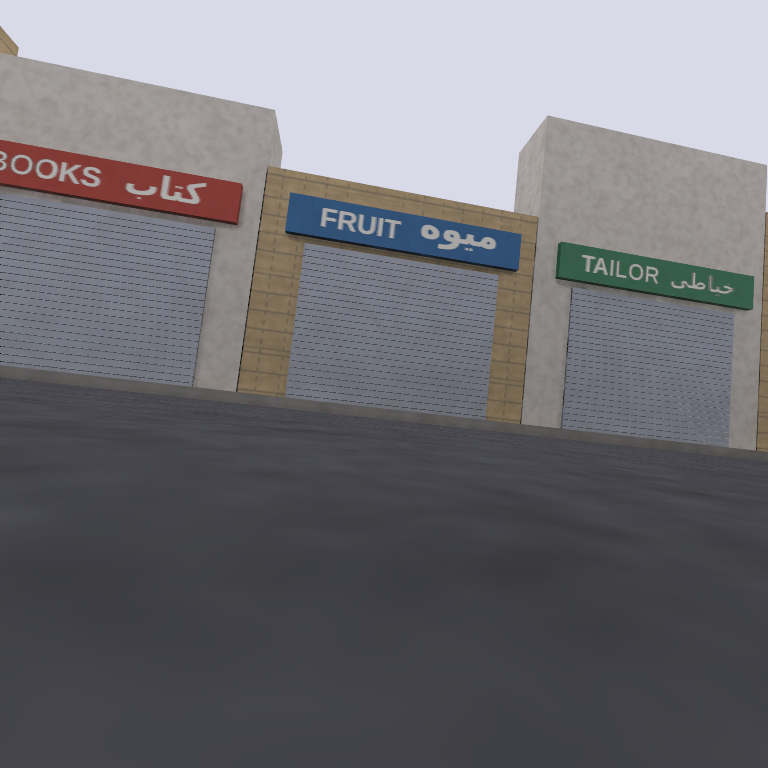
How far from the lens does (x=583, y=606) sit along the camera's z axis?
0.177m

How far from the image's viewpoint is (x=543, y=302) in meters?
6.442

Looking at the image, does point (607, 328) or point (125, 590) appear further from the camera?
point (607, 328)

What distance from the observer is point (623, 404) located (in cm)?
649.5

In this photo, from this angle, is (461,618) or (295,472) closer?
(461,618)

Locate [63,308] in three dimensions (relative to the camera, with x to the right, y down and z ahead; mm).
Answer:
(-4413, -1040, 5387)

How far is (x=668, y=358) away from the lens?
6663 millimetres

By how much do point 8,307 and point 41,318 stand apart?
0.430m

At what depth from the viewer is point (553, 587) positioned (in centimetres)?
19.5

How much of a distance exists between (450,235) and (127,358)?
5.091 meters

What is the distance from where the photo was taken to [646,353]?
21.686ft

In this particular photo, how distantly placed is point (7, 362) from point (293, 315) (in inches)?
151.50

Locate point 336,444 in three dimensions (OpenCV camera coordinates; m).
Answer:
(-0.100, 0.127, 0.824)

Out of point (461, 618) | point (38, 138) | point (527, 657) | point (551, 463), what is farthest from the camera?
point (38, 138)

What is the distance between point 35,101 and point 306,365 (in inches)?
208.82

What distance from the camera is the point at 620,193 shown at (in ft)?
22.189

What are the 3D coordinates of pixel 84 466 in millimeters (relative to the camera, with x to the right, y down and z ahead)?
(-267, 74, 349)

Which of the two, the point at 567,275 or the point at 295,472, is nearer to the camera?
the point at 295,472

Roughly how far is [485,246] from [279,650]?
6739 millimetres

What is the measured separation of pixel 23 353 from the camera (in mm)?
5285

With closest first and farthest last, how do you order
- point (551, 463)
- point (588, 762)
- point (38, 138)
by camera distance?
point (588, 762)
point (551, 463)
point (38, 138)

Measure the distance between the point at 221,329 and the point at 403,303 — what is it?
2.740m

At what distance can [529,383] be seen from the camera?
6.326 metres
